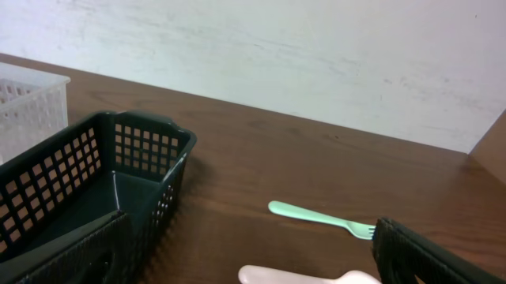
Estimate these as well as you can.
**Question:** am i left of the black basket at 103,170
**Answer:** no

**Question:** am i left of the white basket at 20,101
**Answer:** no

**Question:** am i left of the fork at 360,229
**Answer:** yes

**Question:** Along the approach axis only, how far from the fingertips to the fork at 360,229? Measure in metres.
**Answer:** 0.190 m

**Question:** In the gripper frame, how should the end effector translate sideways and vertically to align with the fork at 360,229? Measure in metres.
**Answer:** right 0.146 m and down 0.179 m

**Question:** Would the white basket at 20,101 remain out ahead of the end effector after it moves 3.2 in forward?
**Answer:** yes

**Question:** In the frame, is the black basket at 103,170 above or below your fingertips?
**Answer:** above

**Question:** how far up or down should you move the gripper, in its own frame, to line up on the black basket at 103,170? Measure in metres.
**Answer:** down 0.100 m

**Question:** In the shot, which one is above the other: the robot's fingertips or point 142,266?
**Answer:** the robot's fingertips

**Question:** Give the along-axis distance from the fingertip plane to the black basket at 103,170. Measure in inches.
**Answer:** 8.3 in

